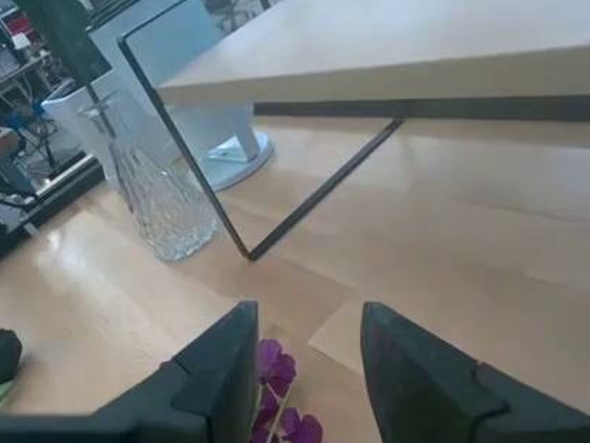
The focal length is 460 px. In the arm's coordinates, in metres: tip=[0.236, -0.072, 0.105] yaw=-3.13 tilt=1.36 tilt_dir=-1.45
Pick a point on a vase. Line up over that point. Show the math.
Vase: pixel (165, 197)
Going straight down, the gripper lands: below the image
Gap right in the image ≈ -0.140 m
Gap up in the image ≈ 0.285 m
Image right, in the arm's axes = (cos(yaw), sin(yaw)) = (cos(-3.13), sin(-3.13)) = (-1.000, -0.012)
Image up, in the arm's axes = (-sin(yaw), cos(yaw)) = (0.012, -1.000)
Move = gap right · image right + gap up · image up = -0.140 · (-1.000, -0.012) + 0.285 · (0.012, -1.000) = (0.143, -0.283) m
Target = tip + move = (0.236, -0.072) + (0.143, -0.283) = (0.379, -0.355) m
Distance to move = √(0.143² + (-0.283)²) = 0.317 m
Already lined up (within 0.02 m)? 0.317 ≥ 0.02, so no
